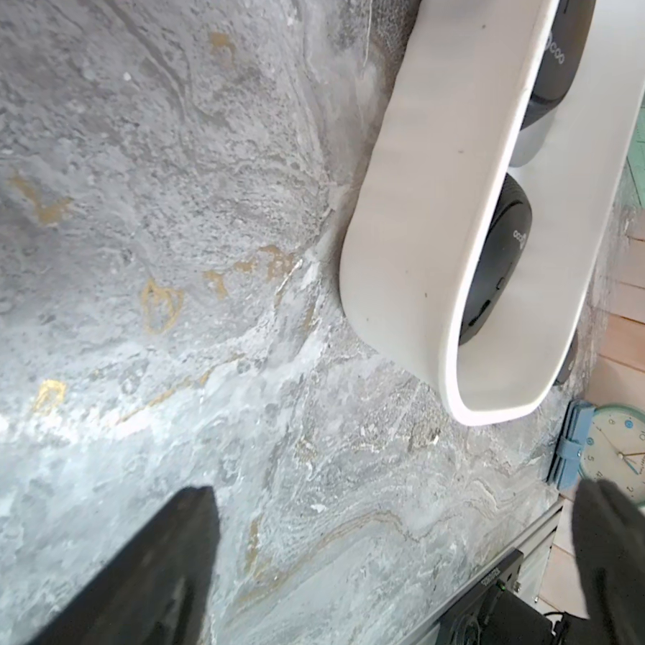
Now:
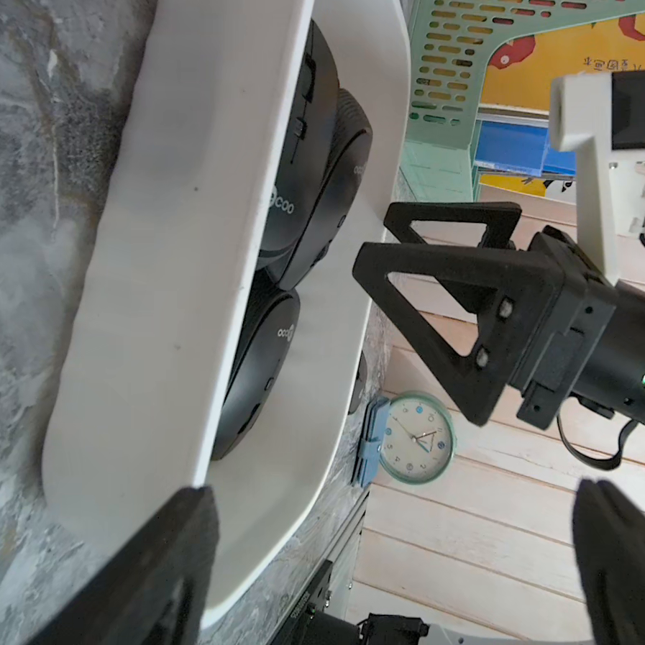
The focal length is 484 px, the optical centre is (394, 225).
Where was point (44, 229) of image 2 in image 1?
[358, 64]
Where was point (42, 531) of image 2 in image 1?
[327, 325]
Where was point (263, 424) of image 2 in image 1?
[491, 325]
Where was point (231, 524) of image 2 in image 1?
[465, 382]
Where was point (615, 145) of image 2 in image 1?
moved
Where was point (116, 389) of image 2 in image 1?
[401, 192]
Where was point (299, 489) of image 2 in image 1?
[523, 386]
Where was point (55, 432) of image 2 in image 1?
[349, 233]
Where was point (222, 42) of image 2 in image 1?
out of view
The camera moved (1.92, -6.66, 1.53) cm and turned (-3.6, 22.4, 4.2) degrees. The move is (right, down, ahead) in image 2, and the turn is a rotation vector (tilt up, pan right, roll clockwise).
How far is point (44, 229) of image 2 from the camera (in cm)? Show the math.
Match in image 1: (358, 64)
Lens distortion: small, but non-square pixels can throw off triangulation
Depth ≈ 14.7 cm
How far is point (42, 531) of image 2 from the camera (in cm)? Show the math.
Match in image 1: (327, 325)
Lens distortion: small, but non-square pixels can throw off triangulation
Depth ≈ 16.6 cm
